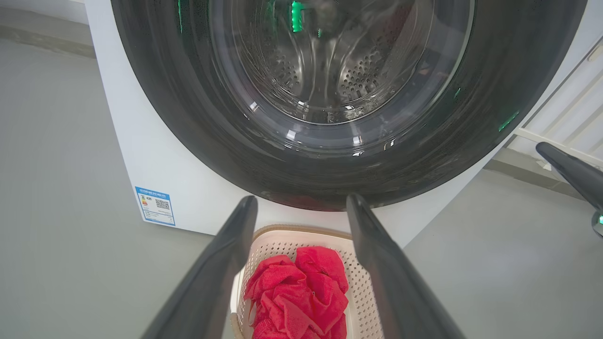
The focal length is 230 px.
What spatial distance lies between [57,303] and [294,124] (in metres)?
0.511

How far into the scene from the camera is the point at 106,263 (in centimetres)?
43.6

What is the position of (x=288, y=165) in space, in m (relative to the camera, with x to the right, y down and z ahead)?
(-0.019, 0.003, 0.346)

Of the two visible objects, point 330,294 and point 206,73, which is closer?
point 206,73

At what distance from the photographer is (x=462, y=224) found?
787 millimetres

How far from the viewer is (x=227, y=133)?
12.17 inches

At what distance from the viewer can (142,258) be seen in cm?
46.1

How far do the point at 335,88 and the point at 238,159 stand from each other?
0.573ft

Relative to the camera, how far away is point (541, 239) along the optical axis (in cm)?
82.5

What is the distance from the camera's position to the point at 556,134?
1189 mm

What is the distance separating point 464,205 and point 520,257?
23.1cm

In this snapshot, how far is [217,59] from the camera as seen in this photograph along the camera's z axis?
282mm

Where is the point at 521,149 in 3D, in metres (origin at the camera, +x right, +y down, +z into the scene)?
(1.327, -0.089, 1.322)

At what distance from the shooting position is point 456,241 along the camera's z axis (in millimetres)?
715

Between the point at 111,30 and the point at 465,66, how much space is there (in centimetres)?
41.2

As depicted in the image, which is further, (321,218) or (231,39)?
(321,218)

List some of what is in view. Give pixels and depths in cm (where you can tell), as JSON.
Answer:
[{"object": "white slatted panel", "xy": [565, 123]}, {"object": "clothes", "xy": [301, 292], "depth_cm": 37.8}, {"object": "door", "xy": [188, 94], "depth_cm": 27.7}]
